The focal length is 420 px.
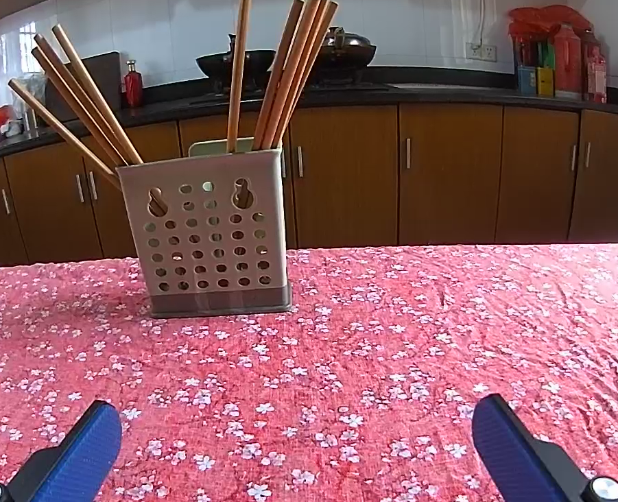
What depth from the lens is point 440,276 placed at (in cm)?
42.6

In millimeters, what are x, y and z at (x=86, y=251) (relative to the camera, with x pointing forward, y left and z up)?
(1520, 880, 10)

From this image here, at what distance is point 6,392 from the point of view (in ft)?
0.873

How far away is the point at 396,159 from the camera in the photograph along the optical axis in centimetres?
147.1

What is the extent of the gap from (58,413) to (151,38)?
1956mm

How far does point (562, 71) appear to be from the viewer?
156.0cm

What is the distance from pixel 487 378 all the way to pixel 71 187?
5.151 feet

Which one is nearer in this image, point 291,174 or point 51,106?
point 291,174

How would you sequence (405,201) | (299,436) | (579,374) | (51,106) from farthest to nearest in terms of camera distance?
(51,106)
(405,201)
(579,374)
(299,436)

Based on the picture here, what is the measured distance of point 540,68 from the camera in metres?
1.673

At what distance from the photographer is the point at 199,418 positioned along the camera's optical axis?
252 mm

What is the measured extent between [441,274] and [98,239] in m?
1.438

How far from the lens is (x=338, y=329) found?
346 millimetres

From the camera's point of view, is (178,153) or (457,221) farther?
(457,221)

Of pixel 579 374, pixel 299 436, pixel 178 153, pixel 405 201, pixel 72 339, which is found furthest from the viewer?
pixel 405 201

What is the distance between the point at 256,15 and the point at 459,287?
70.56 inches

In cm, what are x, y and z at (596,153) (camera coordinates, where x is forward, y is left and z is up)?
(147.3, -122.4, 43.5)

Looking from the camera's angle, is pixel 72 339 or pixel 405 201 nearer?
pixel 72 339

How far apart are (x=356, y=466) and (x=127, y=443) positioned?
142 millimetres

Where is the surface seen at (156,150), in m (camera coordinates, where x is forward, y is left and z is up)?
(1.398, 0.535, 0.360)

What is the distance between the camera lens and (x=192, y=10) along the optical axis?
67.23 inches

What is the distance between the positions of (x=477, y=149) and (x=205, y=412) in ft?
4.855

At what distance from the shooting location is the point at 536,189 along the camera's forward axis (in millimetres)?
1536
